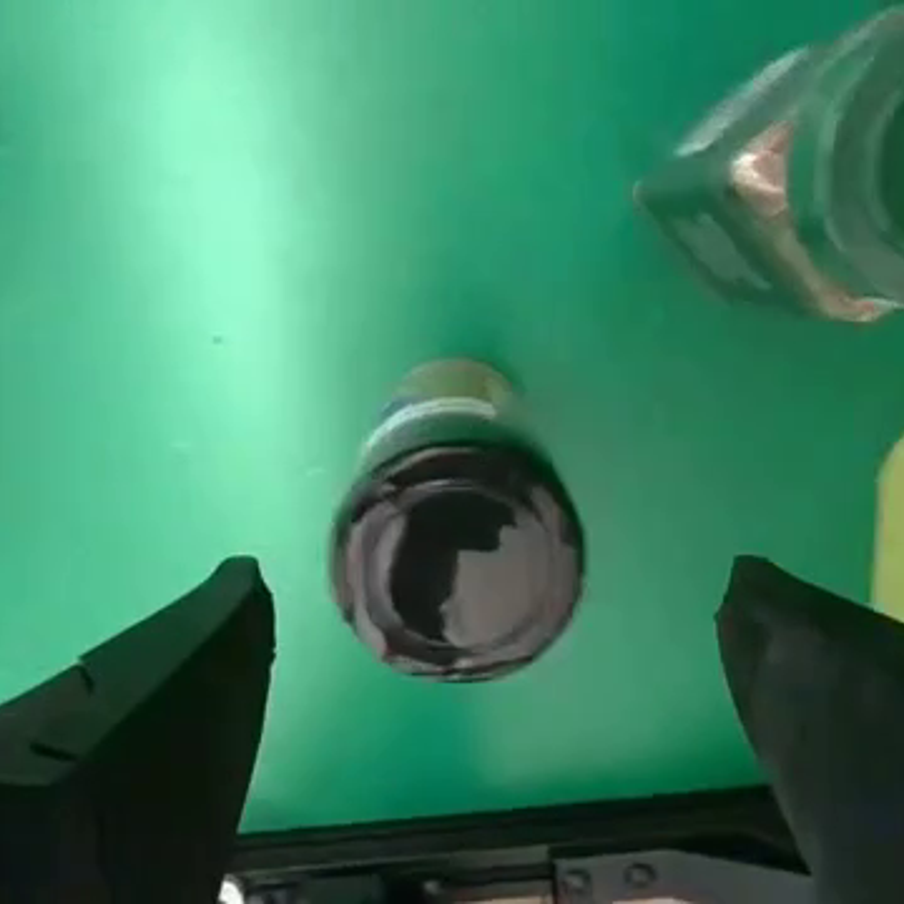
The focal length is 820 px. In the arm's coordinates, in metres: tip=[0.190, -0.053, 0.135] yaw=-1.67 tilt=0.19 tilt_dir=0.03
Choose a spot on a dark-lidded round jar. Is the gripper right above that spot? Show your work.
Dark-lidded round jar: at (453, 553)
Where the gripper would land: (487, 563)
Gap right in the picture ≈ -0.005 m
Gap up in the picture ≈ 0.001 m
Picture right, in the arm's axes = (cos(yaw), sin(yaw)) = (cos(-1.67), sin(-1.67)) = (-0.099, -0.995)
Picture up, in the arm's axes = (-sin(yaw), cos(yaw)) = (0.995, -0.099)
Move = gap right × picture right + gap up × picture up = -0.005 × (-0.099, -0.995) + 0.001 × (0.995, -0.099) = (0.001, 0.005) m
Goal = tip + move = (0.190, -0.053) + (0.001, 0.005) = (0.191, -0.048) m
Length of the move = √(0.001² + 0.005²) = 0.005 m
Lined up (within 0.02 m)? 0.005 < 0.02, so yes
